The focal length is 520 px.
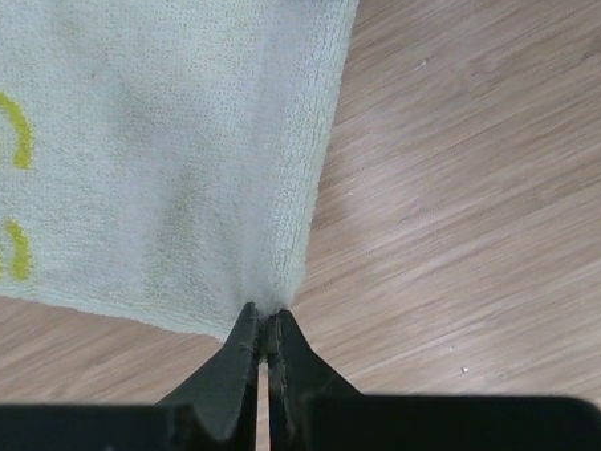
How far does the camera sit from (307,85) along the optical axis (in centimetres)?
12.8

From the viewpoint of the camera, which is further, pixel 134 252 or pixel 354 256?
pixel 354 256

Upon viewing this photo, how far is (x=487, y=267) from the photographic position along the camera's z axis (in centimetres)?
18.8

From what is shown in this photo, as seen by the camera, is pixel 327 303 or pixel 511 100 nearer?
pixel 511 100

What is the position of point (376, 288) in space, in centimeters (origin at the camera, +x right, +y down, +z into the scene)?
(2.8, 2.3, 19.1)

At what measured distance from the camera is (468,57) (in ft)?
0.519

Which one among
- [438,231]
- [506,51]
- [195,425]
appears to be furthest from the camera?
[438,231]

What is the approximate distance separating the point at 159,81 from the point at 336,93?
1.90 inches

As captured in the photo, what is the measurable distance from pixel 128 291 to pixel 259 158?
6.1cm

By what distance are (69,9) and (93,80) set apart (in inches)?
0.71

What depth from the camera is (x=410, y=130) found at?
6.57 inches

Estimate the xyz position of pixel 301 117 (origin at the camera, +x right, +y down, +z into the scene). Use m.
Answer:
(0.000, -0.026, 0.129)

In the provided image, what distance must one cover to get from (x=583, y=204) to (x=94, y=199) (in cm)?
15.8

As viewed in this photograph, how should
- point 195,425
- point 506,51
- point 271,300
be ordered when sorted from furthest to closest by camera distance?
point 506,51, point 271,300, point 195,425

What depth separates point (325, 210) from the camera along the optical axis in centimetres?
17.7

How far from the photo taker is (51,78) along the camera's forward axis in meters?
0.142

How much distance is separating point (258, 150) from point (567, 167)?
0.105 m

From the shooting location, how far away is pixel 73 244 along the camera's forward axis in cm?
15.6

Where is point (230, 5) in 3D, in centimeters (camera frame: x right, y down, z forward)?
(-1.8, -5.7, 13.6)

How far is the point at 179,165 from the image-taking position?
0.478 ft

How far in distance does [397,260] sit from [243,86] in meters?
0.085

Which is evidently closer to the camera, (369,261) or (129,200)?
(129,200)

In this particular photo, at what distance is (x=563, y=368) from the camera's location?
0.686ft
